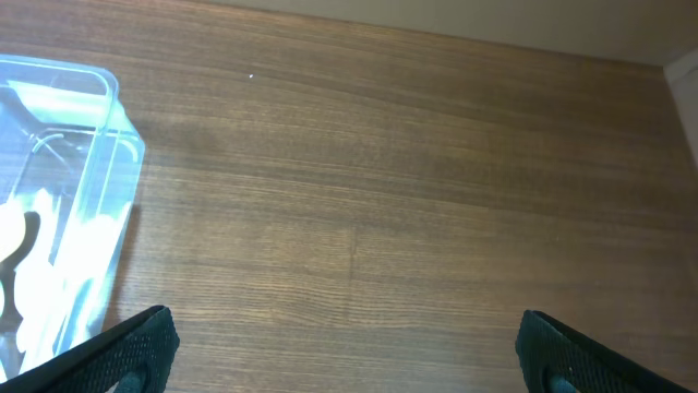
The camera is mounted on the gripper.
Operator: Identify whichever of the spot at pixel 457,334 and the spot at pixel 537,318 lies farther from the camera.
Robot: the spot at pixel 457,334
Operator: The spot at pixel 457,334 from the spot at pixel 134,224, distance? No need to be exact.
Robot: 0.34 m
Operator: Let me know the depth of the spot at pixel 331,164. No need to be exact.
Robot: 0.40 m
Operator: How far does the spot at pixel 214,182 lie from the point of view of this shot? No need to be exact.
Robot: 0.38 m
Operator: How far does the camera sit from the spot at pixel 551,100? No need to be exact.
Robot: 0.49 m
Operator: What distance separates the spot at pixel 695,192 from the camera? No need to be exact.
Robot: 0.48 m
